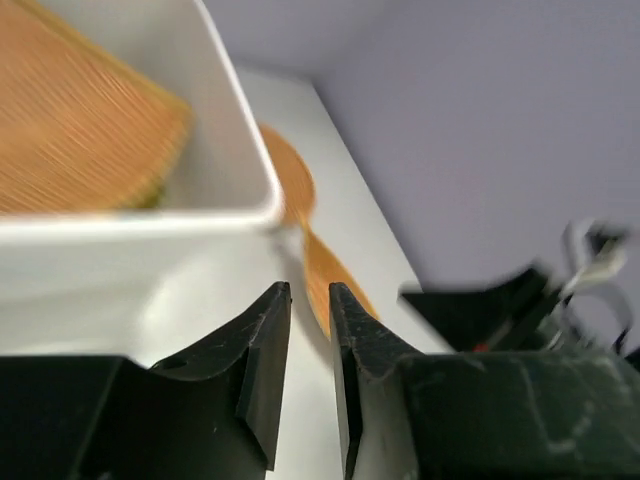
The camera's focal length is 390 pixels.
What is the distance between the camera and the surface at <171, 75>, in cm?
About 40.2 centimetres from the camera.
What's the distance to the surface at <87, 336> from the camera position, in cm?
I'd estimate 33.1 centimetres.
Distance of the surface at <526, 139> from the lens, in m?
Somewhere near 0.618 metres.
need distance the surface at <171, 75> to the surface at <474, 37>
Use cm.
approx 50.2 centimetres
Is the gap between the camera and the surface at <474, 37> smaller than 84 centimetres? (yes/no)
yes
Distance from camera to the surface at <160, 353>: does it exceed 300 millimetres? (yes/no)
yes
